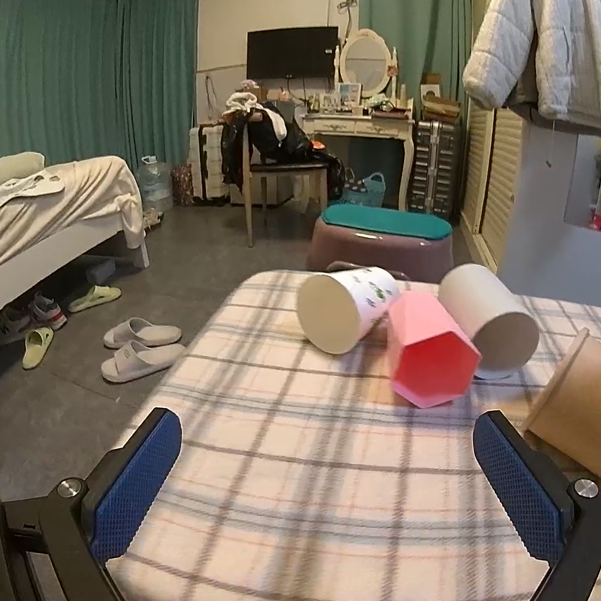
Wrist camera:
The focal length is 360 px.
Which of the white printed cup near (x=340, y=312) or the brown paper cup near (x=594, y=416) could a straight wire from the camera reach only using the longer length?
the white printed cup
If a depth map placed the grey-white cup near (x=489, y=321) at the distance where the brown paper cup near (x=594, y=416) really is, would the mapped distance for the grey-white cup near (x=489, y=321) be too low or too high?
too low
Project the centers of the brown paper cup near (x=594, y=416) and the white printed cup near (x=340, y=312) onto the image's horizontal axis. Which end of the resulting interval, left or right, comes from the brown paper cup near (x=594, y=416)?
right
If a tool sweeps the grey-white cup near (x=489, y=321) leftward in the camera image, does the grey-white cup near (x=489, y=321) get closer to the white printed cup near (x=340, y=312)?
yes
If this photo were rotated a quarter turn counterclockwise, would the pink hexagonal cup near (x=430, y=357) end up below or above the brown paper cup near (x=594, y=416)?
below
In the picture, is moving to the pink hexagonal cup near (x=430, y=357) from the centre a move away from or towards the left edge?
away from
